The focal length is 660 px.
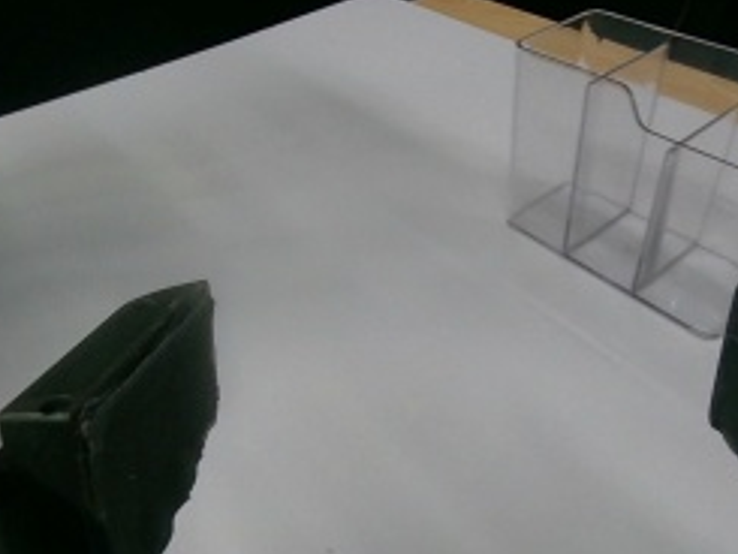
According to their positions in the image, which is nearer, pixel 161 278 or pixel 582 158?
pixel 582 158

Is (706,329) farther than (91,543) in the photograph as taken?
Yes

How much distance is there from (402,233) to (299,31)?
0.31m

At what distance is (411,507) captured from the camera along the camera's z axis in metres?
0.24

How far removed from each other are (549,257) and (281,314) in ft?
0.46

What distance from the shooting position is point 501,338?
0.976 ft

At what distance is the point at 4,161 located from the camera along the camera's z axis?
0.46 metres

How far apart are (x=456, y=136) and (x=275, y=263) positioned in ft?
0.53

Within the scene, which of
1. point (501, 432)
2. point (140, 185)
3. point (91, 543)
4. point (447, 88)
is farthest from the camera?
point (447, 88)

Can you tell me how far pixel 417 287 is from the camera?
12.90 inches

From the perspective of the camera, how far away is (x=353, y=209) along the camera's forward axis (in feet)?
1.25

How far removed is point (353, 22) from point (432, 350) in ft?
1.31

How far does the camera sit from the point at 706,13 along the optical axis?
141.1 cm

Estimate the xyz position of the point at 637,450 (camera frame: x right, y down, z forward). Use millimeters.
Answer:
(104, 67, 248)

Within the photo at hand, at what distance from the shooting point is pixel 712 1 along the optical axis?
1.40 metres

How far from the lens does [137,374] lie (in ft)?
0.23

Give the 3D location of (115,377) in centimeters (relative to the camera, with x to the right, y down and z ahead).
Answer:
(-2.7, 1.1, 7.0)

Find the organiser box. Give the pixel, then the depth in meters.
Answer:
(670,176), 0.259 meters
